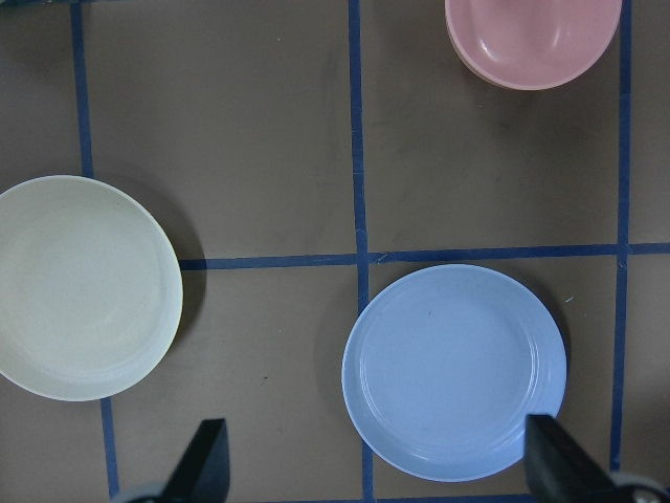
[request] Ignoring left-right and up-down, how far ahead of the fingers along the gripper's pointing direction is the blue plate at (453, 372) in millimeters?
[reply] 288
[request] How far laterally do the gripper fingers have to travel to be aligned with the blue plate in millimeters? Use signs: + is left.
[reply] -96
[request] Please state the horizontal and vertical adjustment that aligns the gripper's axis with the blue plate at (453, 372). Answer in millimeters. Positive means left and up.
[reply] -96, -88
